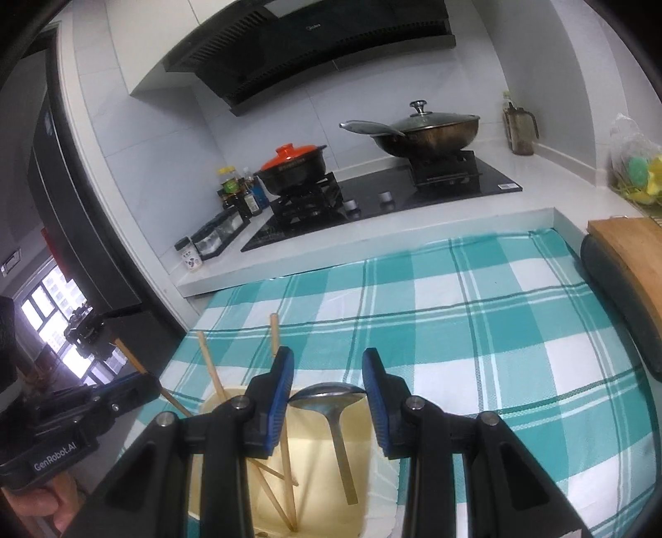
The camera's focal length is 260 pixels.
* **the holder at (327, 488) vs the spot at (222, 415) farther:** The holder at (327, 488).
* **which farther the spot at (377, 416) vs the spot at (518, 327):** The spot at (518, 327).
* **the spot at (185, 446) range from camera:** 0.062m.
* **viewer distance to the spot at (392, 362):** 0.309m.
